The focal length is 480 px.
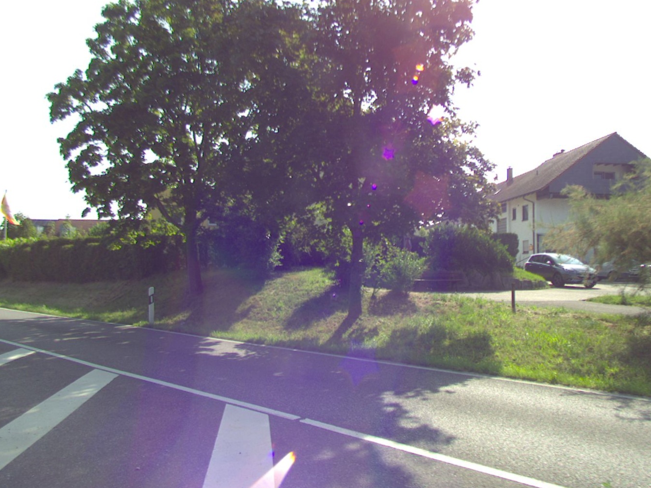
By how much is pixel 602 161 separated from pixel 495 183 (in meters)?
30.7

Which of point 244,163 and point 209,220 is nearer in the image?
point 244,163

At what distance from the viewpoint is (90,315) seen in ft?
57.3

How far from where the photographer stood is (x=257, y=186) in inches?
549

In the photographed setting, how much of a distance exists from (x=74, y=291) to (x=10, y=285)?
32.4ft

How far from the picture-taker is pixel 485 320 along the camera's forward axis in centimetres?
1040

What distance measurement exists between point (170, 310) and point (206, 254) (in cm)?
547

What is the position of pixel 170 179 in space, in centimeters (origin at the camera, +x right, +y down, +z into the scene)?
(-485, -195, 1548)

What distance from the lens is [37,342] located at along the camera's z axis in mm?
9937

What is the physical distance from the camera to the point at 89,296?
21.6 meters

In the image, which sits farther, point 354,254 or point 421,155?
point 354,254

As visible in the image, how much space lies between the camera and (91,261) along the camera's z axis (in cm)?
2317

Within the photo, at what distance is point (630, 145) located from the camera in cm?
3772

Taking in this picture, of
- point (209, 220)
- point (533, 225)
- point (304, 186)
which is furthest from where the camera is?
point (209, 220)

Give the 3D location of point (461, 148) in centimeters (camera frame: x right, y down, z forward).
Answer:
(315, -214, 1113)

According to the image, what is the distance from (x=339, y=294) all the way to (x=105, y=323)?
718 cm

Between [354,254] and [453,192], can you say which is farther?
[354,254]

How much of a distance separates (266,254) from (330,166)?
16.6ft

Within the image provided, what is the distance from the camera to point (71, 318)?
1658cm

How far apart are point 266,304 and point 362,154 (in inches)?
218

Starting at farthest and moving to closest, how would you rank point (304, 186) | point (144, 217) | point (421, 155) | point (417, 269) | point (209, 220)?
point (144, 217)
point (209, 220)
point (417, 269)
point (304, 186)
point (421, 155)

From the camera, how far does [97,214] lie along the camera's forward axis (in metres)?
18.0

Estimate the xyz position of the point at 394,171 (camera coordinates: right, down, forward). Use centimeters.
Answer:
(150, -151, 1040)
